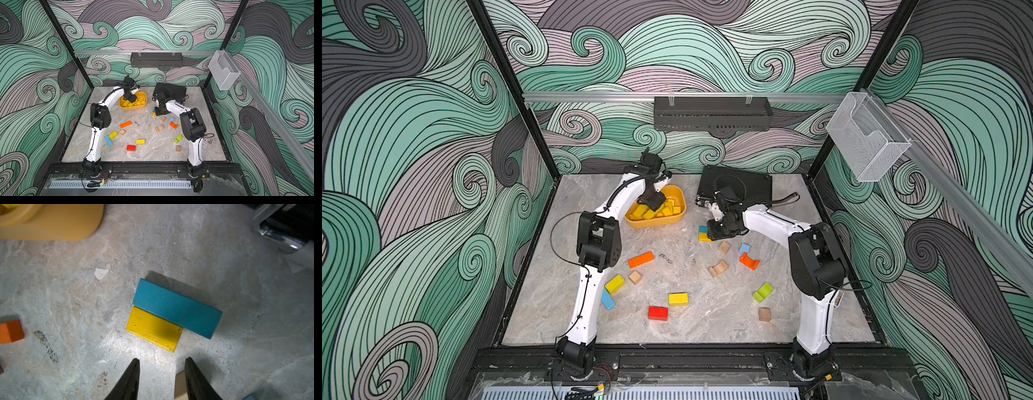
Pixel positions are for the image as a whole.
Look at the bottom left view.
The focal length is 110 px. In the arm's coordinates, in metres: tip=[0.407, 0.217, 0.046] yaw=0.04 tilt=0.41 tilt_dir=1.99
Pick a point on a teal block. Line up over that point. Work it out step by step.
Teal block: pixel (177, 308)
Going straight down, the gripper lands at: (163, 348)
Gap right in the image ~ 0.015 m
Gap up in the image ~ 0.041 m
Image right, in the arm's axes = (cos(yaw), sin(yaw)) = (cos(0.04), sin(0.04)) = (0.999, 0.040)
Image up, in the arm's axes = (-sin(yaw), cos(yaw)) = (-0.040, 0.999)
Move = gap right * image right + gap up * image up = 0.015 * (0.999, 0.040) + 0.041 * (-0.040, 0.999) = (0.013, 0.042) m
New position = tip + move = (0.407, 0.217) + (0.013, 0.042) = (0.420, 0.259) m
Distance to move = sqrt(0.013**2 + 0.042**2) = 0.044 m
Lined up to begin with (within 0.02 m)? 0.044 >= 0.02, so no
